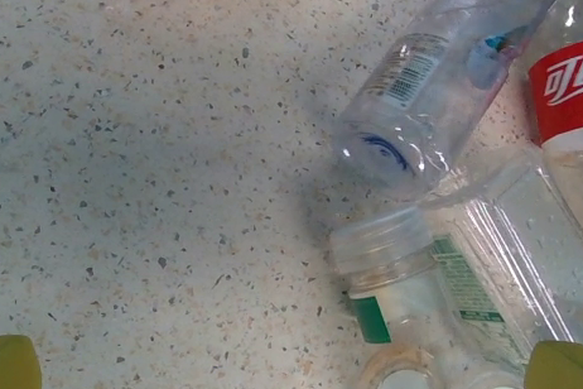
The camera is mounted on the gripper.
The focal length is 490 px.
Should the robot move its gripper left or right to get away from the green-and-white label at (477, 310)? Left
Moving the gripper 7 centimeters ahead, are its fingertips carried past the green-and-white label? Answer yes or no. No
